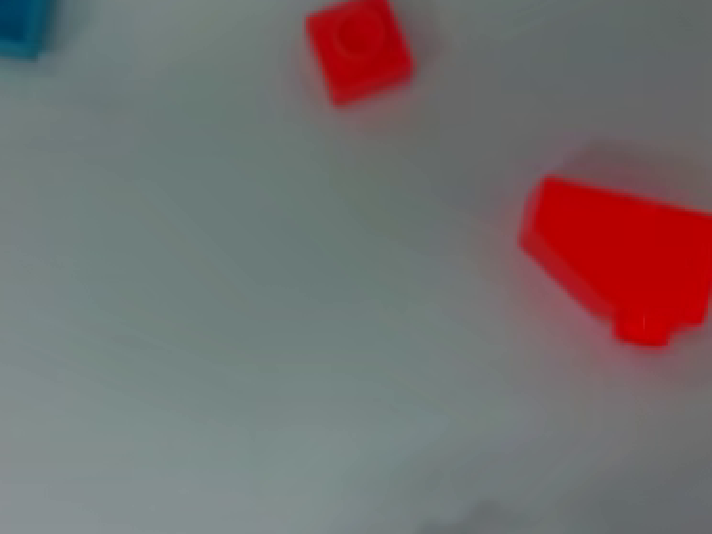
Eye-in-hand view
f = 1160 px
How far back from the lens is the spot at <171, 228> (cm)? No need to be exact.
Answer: About 22 cm.
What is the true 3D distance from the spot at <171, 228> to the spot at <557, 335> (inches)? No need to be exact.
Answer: About 3 in.
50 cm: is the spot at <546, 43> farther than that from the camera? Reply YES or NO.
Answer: NO.
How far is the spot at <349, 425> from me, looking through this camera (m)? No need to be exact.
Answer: About 0.21 m.
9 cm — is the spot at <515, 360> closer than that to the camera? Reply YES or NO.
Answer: NO.
